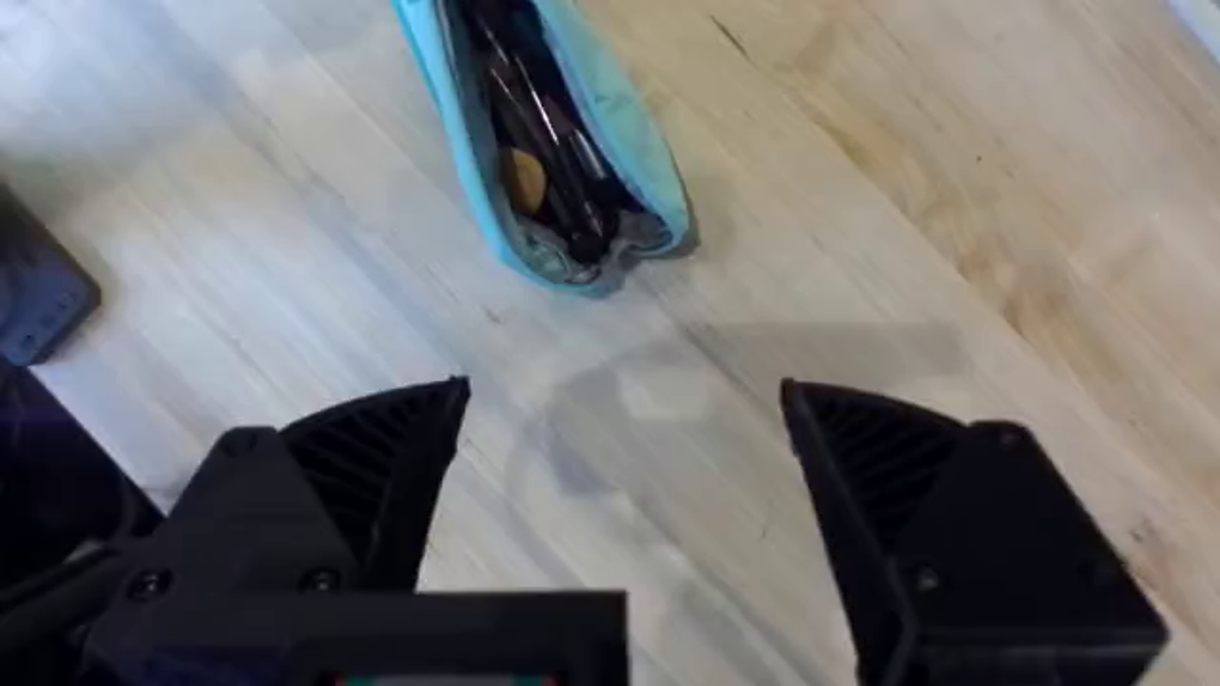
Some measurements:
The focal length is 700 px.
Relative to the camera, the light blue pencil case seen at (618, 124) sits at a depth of 12.8 inches.
